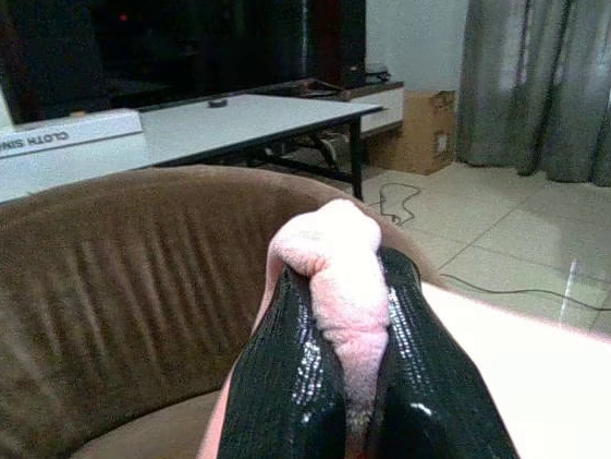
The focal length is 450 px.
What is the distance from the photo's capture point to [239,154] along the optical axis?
1.01m

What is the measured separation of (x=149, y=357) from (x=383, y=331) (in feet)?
2.37

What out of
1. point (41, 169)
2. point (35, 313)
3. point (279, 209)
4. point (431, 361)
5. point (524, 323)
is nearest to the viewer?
point (431, 361)

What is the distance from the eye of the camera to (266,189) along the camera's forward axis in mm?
783

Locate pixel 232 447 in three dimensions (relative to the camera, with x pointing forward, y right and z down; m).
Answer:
(0.057, -0.009, 0.028)

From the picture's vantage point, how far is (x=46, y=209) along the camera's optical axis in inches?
27.27

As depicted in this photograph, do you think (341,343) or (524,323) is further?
(524,323)

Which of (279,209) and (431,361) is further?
(279,209)

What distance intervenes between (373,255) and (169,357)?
719mm

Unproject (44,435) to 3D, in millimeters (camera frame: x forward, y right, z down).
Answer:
(635, -375, 296)

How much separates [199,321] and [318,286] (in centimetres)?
70.6

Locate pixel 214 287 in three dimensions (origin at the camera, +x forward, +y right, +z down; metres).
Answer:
(0.742, -0.153, 0.096)

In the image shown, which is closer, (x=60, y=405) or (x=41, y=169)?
(x=60, y=405)

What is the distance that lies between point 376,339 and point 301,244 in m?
0.02

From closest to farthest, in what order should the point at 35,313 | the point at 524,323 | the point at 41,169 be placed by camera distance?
1. the point at 524,323
2. the point at 35,313
3. the point at 41,169

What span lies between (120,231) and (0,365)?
24.3 centimetres

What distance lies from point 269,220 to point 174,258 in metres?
0.17

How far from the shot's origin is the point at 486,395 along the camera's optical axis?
0.06m

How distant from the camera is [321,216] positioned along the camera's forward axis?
3.34 inches

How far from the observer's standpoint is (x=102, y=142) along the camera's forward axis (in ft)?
3.65

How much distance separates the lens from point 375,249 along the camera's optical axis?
80mm

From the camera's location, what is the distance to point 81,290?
67.3 centimetres

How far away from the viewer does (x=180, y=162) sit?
92.3 cm
